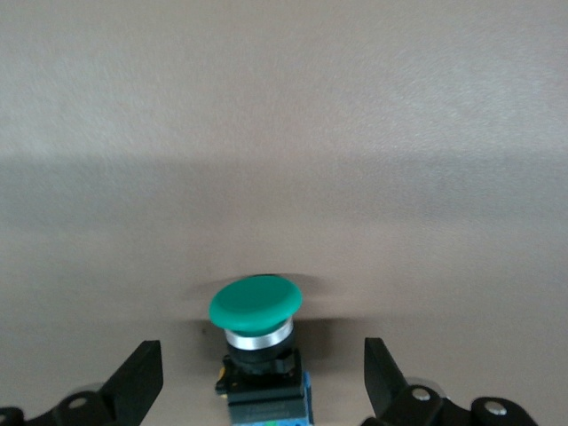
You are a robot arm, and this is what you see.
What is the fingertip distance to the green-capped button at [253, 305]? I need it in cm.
3.8cm
